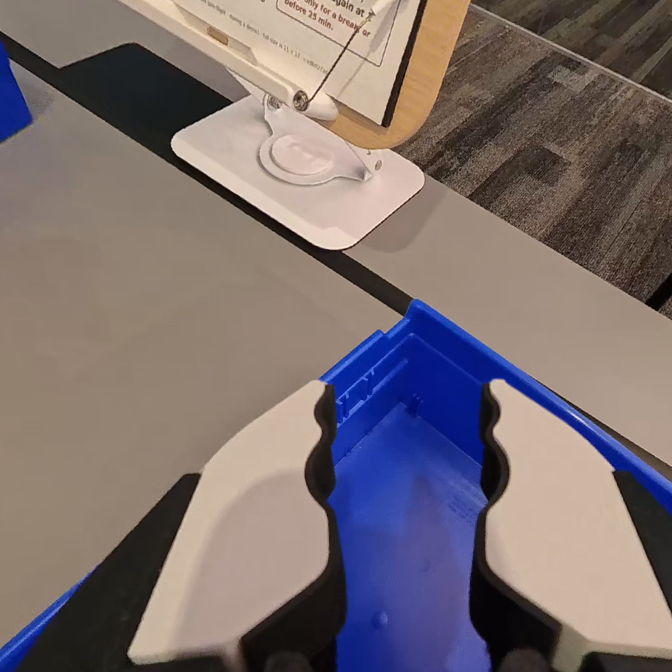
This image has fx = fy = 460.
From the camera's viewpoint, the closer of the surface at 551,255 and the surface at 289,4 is the surface at 289,4.
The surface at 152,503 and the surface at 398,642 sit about 18.5 centimetres from each other.
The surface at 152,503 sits 31.7 centimetres from the camera.
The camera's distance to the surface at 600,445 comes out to 23.5 centimetres.
